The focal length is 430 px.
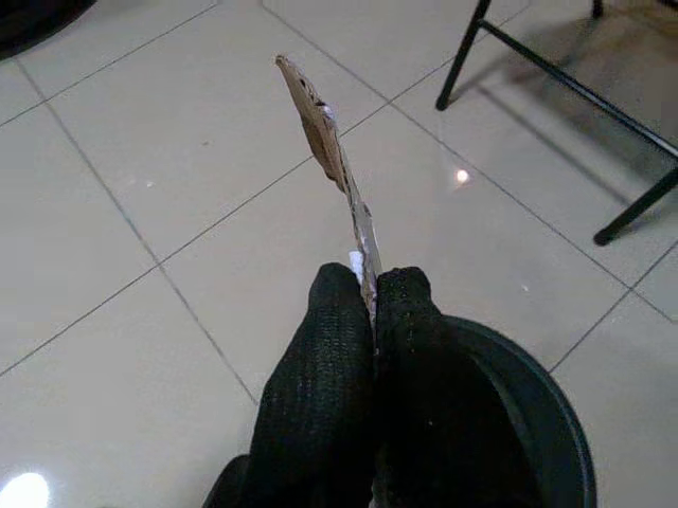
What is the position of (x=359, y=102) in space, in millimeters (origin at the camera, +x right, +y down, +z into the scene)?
(40, -292, 849)

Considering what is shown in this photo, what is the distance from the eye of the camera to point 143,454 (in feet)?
1.990

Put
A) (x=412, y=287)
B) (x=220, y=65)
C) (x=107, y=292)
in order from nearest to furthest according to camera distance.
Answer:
(x=412, y=287)
(x=107, y=292)
(x=220, y=65)

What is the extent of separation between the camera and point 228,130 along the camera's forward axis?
85.3 centimetres

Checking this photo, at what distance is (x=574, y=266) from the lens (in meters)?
0.667

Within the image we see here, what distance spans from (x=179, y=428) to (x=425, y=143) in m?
0.629

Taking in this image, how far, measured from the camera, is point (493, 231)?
706mm

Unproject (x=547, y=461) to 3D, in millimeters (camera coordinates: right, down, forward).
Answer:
(194, 199, 396)

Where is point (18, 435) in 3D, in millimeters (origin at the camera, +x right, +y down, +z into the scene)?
(-479, 279, 635)

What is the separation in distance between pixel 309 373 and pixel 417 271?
1.43 inches

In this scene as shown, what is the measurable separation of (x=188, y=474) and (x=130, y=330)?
245 mm

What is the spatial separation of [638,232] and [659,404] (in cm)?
26.6

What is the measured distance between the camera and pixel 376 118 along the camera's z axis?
0.829 m

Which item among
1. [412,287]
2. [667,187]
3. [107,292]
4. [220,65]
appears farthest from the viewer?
[220,65]

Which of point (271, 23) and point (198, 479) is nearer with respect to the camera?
point (198, 479)

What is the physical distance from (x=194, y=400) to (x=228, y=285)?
185 mm

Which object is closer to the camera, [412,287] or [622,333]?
[412,287]

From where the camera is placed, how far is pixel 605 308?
635 mm

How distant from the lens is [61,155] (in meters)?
0.874

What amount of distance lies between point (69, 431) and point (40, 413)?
0.195ft

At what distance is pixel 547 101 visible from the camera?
812mm

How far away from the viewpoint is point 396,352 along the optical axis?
0.221 ft
